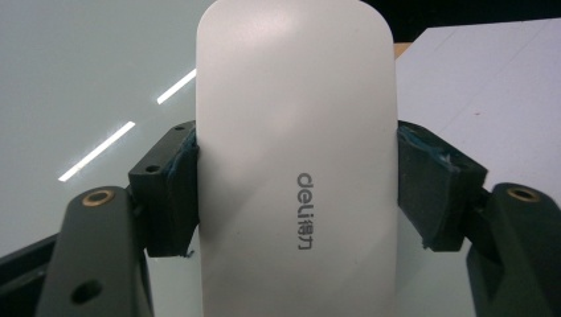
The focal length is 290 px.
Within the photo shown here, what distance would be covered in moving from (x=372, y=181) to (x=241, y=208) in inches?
1.80

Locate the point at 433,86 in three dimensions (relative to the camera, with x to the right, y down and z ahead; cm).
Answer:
(18.3, -8.7, 34.3)

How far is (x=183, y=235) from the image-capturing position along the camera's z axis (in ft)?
0.276

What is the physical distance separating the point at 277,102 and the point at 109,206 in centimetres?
5.8

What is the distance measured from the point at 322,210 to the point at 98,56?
24.21 inches

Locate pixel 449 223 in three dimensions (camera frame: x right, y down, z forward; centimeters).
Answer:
(4.5, 1.7, 7.6)

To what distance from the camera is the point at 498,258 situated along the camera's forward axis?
65 millimetres

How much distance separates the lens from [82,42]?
53.8 centimetres

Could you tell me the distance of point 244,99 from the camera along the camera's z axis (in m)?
0.096

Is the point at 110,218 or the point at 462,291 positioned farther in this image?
the point at 462,291

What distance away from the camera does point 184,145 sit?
89 millimetres

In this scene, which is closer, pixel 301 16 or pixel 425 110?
pixel 301 16

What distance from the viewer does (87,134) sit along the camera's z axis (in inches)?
21.41

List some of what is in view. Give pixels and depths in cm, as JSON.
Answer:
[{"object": "white mouse", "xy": [295, 152], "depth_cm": 9.7}, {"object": "pale green board", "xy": [86, 79], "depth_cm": 54.1}]

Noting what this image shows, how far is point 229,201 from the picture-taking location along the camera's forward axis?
0.318 ft

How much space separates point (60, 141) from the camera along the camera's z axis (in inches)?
20.94

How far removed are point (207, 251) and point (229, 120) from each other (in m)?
0.045

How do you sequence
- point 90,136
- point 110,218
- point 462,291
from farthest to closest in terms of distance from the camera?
point 90,136 > point 462,291 > point 110,218
